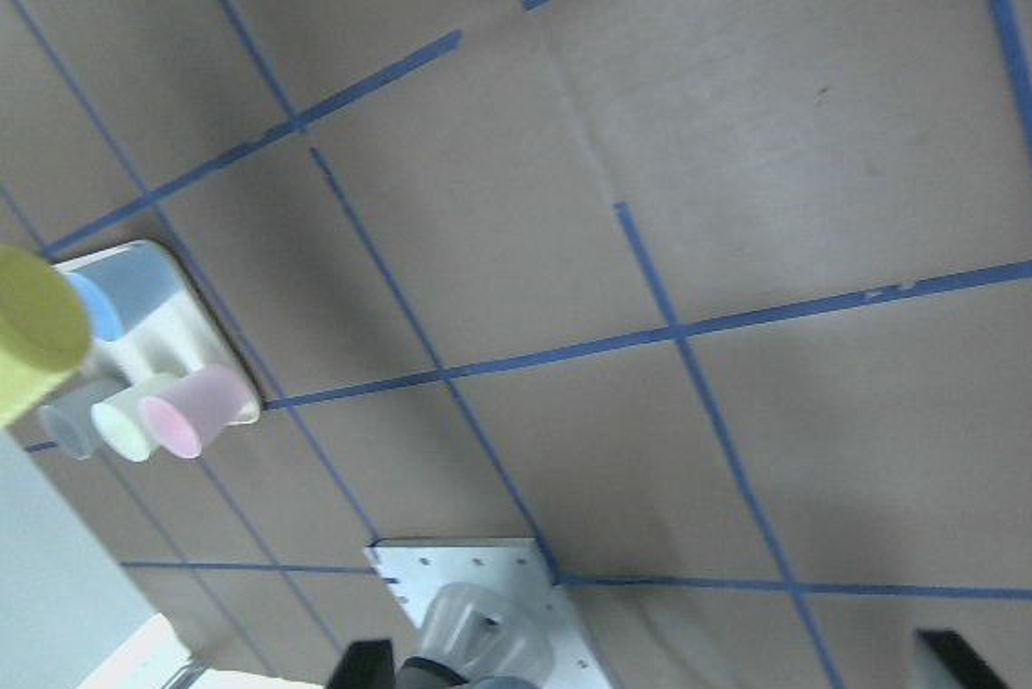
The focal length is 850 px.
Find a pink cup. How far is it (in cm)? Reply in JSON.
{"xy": [188, 413], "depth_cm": 84.2}
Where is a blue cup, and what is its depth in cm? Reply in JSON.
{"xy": [128, 284], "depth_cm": 79.7}
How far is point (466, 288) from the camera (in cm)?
67.5
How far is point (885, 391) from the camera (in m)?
0.550
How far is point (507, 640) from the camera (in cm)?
85.4
